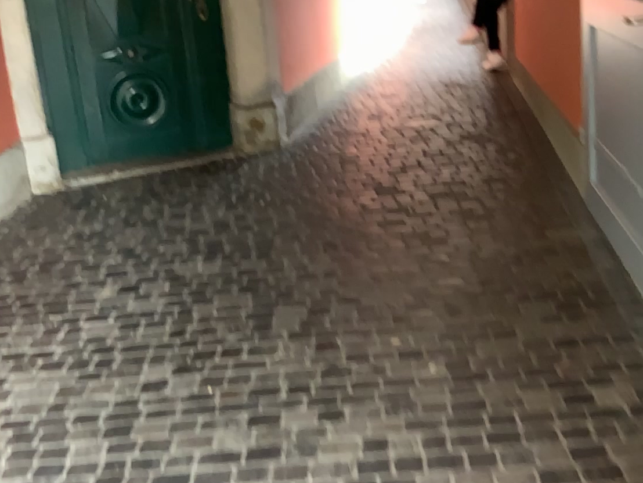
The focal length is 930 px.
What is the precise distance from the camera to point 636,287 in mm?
3518

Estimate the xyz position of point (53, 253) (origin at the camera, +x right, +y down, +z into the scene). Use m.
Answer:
(-1.28, 0.05, 4.61)

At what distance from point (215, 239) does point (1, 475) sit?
1977 millimetres

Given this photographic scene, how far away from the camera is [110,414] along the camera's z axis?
304 centimetres

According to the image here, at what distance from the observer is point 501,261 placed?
3940mm

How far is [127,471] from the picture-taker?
2.72m

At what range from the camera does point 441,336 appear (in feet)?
10.9

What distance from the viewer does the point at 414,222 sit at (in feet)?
14.8

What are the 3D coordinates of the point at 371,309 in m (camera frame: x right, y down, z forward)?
(0.19, 0.26, 3.61)

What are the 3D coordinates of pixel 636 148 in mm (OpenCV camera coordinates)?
(1152, -337, 3325)

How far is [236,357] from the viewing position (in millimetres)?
3331

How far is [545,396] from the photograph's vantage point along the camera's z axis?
2.86 metres

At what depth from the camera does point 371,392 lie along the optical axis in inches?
118
